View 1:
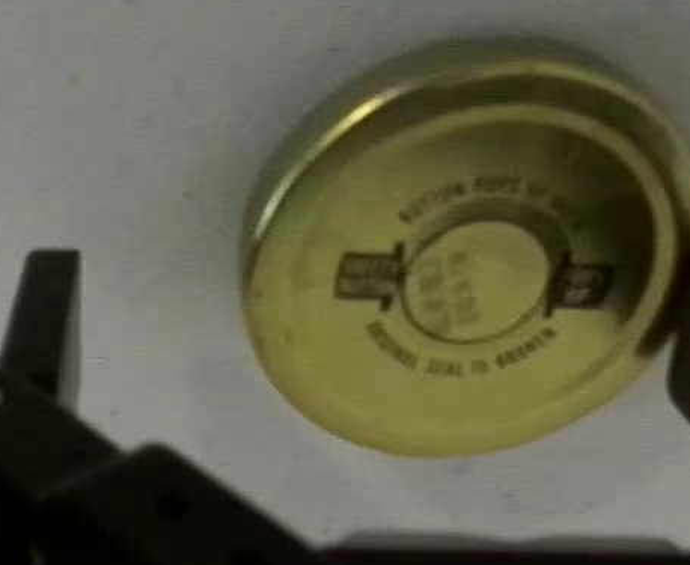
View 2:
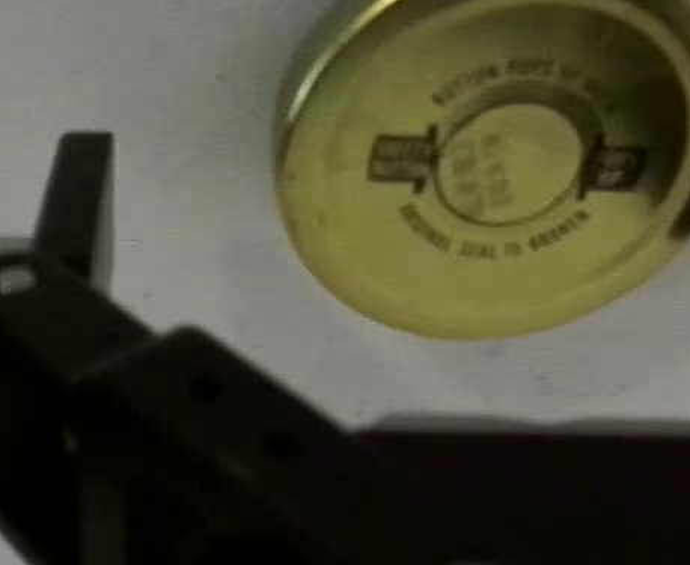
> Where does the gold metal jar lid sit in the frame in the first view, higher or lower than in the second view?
lower
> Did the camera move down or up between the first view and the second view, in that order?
down
